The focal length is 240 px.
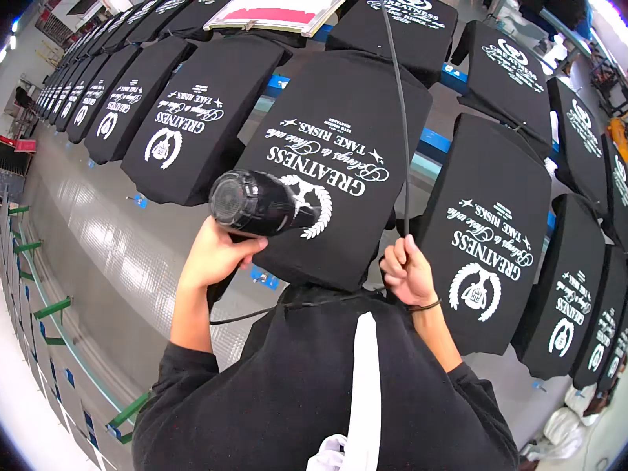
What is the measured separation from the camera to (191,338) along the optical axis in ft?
0.959

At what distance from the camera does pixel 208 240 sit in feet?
0.972

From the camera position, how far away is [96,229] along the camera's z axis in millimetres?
1676

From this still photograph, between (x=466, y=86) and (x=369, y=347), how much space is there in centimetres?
88.7

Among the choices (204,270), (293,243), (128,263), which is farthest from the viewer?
(128,263)

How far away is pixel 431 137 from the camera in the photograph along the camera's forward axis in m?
0.619

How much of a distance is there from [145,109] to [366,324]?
3.438ft

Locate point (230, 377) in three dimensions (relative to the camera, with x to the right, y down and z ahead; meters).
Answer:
(-0.092, 0.155, 0.219)

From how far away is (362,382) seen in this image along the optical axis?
188mm

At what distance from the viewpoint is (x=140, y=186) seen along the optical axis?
0.648m

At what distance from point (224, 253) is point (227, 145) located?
19.54 inches

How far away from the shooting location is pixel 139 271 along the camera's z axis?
156.5 centimetres

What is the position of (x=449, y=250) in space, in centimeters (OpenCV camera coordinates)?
(32.9, 3.7, 52.4)

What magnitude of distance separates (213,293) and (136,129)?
81.2cm

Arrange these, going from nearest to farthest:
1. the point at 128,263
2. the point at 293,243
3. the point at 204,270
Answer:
1. the point at 204,270
2. the point at 293,243
3. the point at 128,263

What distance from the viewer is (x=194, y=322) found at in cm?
29.3

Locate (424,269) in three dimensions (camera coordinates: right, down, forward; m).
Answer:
(0.181, 0.056, 0.366)

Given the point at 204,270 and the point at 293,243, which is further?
the point at 293,243

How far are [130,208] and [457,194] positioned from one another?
7.255 feet

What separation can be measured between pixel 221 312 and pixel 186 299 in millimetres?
1250

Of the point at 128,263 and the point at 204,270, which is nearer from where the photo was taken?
the point at 204,270

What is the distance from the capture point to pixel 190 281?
0.287 meters
